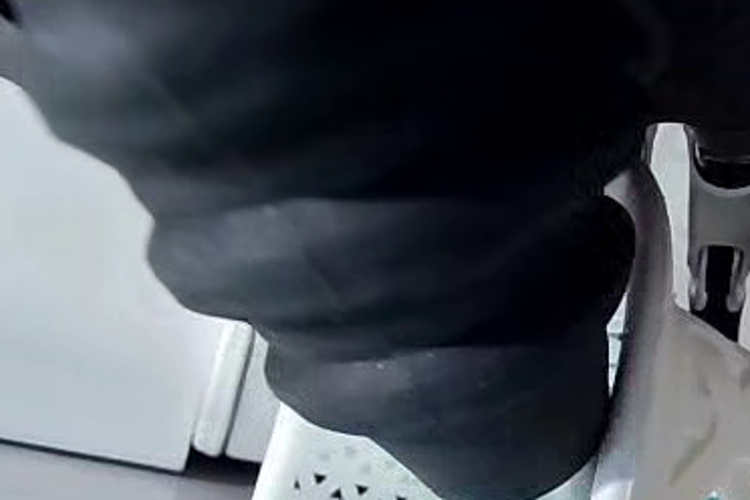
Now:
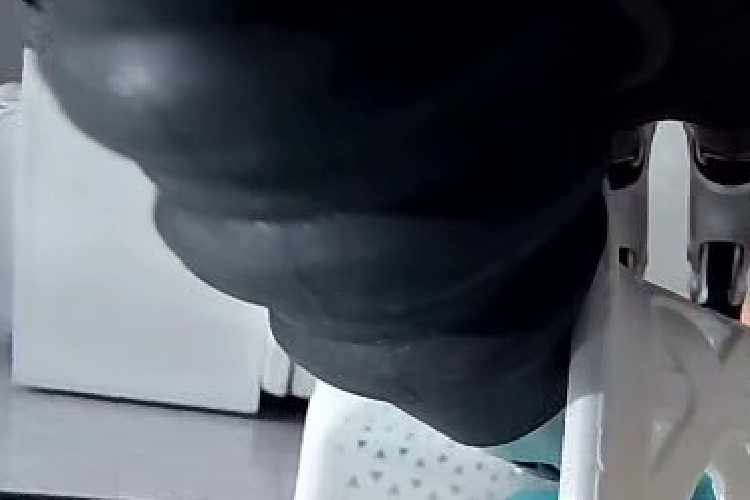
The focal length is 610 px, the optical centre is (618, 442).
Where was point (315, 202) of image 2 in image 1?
on the gripper
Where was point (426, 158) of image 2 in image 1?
on the gripper
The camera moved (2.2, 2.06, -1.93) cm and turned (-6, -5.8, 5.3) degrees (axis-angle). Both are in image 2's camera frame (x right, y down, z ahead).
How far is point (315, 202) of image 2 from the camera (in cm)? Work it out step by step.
Match in image 1: it moves with the camera, so can't triangulate
Estimated depth ≈ 4.8 cm
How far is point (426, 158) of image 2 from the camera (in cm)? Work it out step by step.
Match in image 1: it moves with the camera, so can't triangulate
Estimated depth ≈ 4.6 cm
